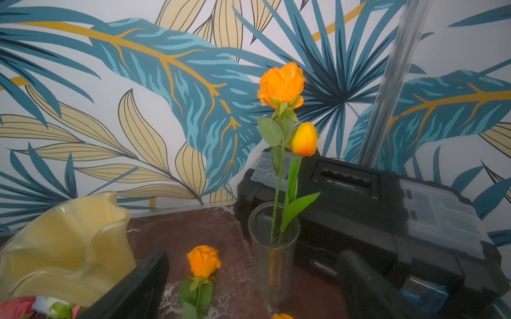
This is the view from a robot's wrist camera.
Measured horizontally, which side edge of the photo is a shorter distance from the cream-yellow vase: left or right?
Left
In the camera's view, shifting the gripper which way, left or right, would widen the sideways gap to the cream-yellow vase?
Right
